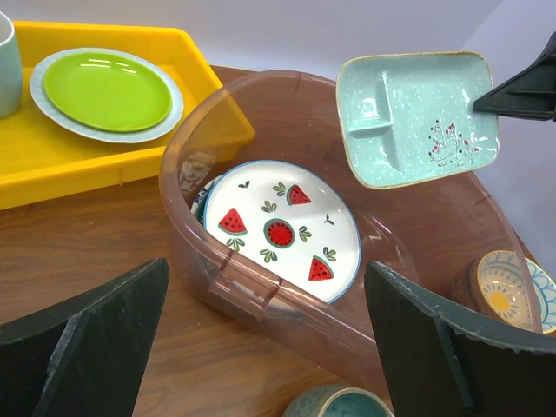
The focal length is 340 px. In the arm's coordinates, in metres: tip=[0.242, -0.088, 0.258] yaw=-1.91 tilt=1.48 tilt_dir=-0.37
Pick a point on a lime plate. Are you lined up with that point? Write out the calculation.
Lime plate: pixel (107, 91)
Where the gripper would land, going straight down: (180, 375)
Error right in the image ≈ -0.158 m
Error up in the image ≈ 0.327 m
Image right, in the arm's axes = (cos(yaw), sin(yaw)) = (cos(-1.91), sin(-1.91)) = (-0.333, -0.943)
Image up, in the arm's axes = (-sin(yaw), cos(yaw)) = (0.943, -0.333)
Move = error right × image right + error up × image up = -0.158 × (-0.333, -0.943) + 0.327 × (0.943, -0.333) = (0.361, 0.040) m
New position = tip + move = (0.242, -0.088) + (0.361, 0.040) = (0.603, -0.048) m
Length of the move = √(0.361² + 0.040²) = 0.363 m
Lined up (within 0.02 m)? 0.363 ≥ 0.02, so no
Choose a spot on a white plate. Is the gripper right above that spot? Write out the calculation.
White plate: pixel (151, 134)
Where the gripper would land, going straight down: (180, 375)
Error right in the image ≈ -0.089 m
Error up in the image ≈ 0.273 m
Image right, in the arm's axes = (cos(yaw), sin(yaw)) = (cos(-1.91), sin(-1.91)) = (-0.333, -0.943)
Image up, in the arm's axes = (-sin(yaw), cos(yaw)) = (0.943, -0.333)
Move = error right × image right + error up × image up = -0.089 × (-0.333, -0.943) + 0.273 × (0.943, -0.333) = (0.287, -0.007) m
New position = tip + move = (0.242, -0.088) + (0.287, -0.007) = (0.529, -0.095) m
Length of the move = √(0.287² + (-0.007)²) = 0.287 m
Lined up (within 0.02 m)? 0.287 ≥ 0.02, so no
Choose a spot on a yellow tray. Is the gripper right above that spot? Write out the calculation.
Yellow tray: pixel (33, 148)
Where the gripper would land, going straight down: (180, 375)
Error right in the image ≈ -0.213 m
Error up in the image ≈ 0.230 m
Image right, in the arm's axes = (cos(yaw), sin(yaw)) = (cos(-1.91), sin(-1.91)) = (-0.333, -0.943)
Image up, in the arm's axes = (-sin(yaw), cos(yaw)) = (0.943, -0.333)
Move = error right × image right + error up × image up = -0.213 × (-0.333, -0.943) + 0.230 × (0.943, -0.333) = (0.288, 0.124) m
New position = tip + move = (0.242, -0.088) + (0.288, 0.124) = (0.530, 0.036) m
Length of the move = √(0.288² + 0.124²) = 0.314 m
Lined up (within 0.02 m)? 0.314 ≥ 0.02, so no
